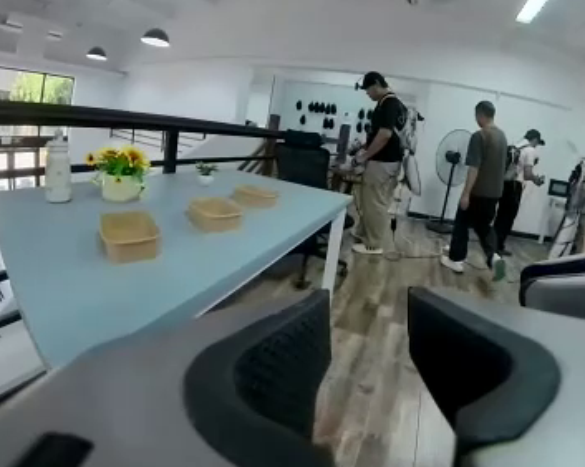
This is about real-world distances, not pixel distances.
Next, the distance between pixel (509, 262) and pixel (438, 174).
Answer:
5.1 ft
Depth estimate for pixel (570, 136), please.
Answer:
6.5 ft
Depth of pixel (474, 50) from the viewer?
Answer:
7.5 ft
What depth would a depth sensor at the camera report for pixel (319, 77)?
Answer:
16.6 ft
Tell me how far into the scene pixel (497, 80) sits, measured from the camera.
Answer:
7.5 ft
Work out how far pixel (438, 174) is from the camera's viewpoint.
Answer:
9.9 ft
distance from pixel (474, 50) to pixel (570, 136)?
Answer:
6.6 ft
